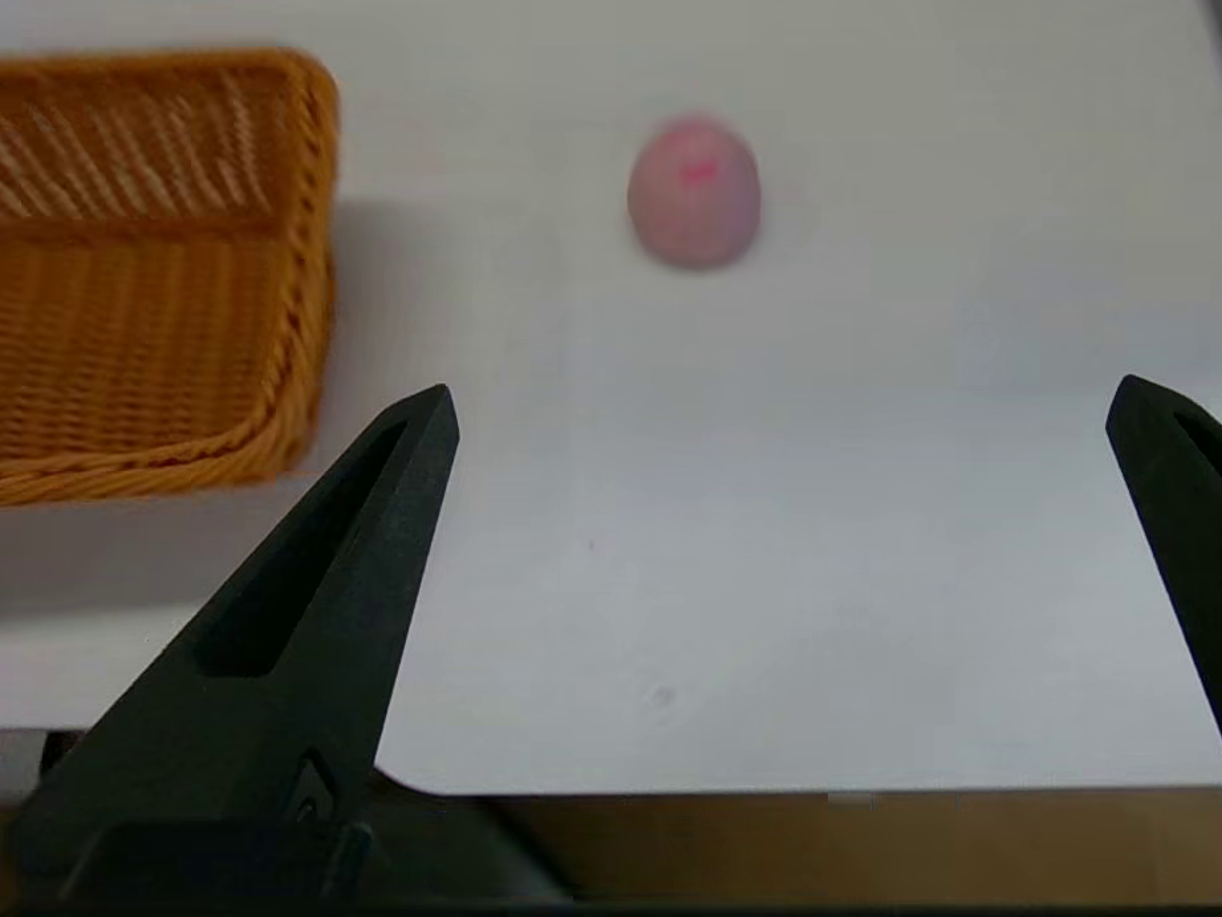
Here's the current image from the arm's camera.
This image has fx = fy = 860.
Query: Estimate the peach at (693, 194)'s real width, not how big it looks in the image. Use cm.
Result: Somewhere near 5.9 centimetres.
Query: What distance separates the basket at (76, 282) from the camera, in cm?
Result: That's 38.5 centimetres.
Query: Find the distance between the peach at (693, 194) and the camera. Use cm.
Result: It's 36.0 centimetres away.
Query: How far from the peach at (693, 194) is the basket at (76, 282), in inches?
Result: Close to 11.1 inches.
